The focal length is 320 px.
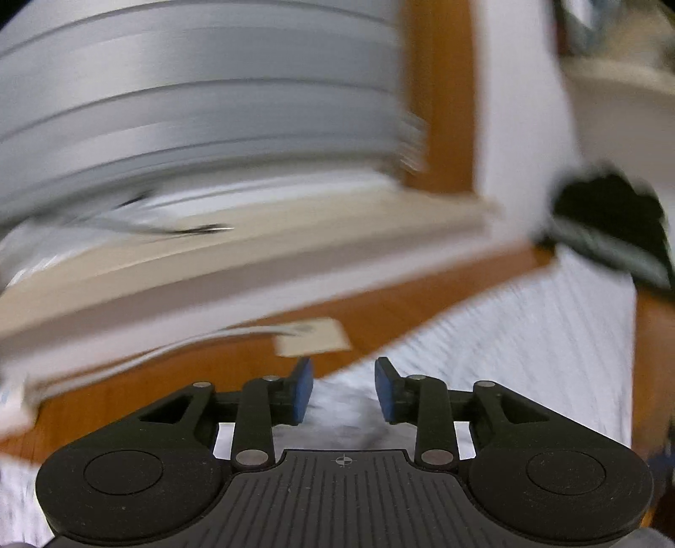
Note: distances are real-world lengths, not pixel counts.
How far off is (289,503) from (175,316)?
31.1cm

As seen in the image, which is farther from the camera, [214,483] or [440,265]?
[440,265]

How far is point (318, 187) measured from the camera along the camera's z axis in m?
0.439

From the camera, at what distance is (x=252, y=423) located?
0.074 metres

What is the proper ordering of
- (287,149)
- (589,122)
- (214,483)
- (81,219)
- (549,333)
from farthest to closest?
(589,122) > (287,149) > (549,333) > (81,219) > (214,483)

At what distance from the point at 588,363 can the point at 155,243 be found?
0.466 metres

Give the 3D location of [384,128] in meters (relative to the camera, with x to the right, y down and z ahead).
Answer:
(0.058, -0.244, 0.435)

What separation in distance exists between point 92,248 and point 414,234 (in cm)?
41.8

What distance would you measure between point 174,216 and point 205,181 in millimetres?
58

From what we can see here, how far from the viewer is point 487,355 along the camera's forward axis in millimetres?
291

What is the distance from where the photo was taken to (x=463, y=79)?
1.185 ft

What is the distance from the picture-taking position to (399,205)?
38.4cm

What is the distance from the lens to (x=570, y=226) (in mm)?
602

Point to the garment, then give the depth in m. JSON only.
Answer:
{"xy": [527, 337], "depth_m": 0.315}

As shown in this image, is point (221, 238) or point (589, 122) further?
point (589, 122)

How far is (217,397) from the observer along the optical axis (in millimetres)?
94

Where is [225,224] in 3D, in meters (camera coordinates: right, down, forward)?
(-0.128, -0.070, 0.316)

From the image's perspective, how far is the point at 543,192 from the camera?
24.64 inches
